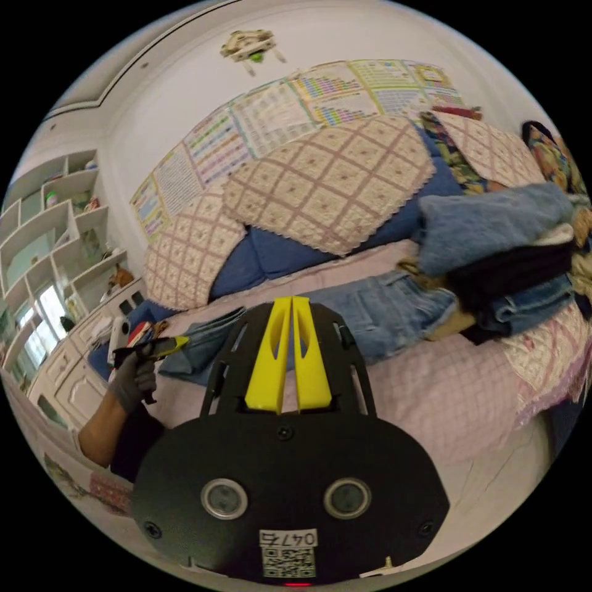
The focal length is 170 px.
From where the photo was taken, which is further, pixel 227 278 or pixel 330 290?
pixel 227 278

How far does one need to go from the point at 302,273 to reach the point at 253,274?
0.288 meters

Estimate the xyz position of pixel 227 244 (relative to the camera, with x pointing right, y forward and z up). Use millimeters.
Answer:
(-354, 851, 294)

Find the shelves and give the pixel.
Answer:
(49, 228)

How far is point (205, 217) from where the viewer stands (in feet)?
2.818

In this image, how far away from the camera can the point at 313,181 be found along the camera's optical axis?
0.649 m

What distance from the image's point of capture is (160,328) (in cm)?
92.4

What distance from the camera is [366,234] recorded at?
63.3 cm

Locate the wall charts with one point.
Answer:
[277, 116]

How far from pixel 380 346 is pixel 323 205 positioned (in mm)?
612

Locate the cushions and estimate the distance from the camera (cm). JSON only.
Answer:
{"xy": [327, 185], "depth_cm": 63.4}

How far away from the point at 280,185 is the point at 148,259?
47.75 inches

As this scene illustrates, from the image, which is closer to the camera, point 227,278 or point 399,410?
point 399,410

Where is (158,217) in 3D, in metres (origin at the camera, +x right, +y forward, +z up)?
(-1.390, 1.322, 0.835)

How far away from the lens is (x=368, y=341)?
0.273 meters

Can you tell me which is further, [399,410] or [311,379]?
[399,410]

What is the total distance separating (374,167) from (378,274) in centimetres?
48.8

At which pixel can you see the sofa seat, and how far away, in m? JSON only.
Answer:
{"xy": [432, 394], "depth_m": 0.186}

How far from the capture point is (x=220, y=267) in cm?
87.1

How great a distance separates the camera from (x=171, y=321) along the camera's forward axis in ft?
3.314

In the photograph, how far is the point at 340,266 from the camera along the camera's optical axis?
2.187 ft
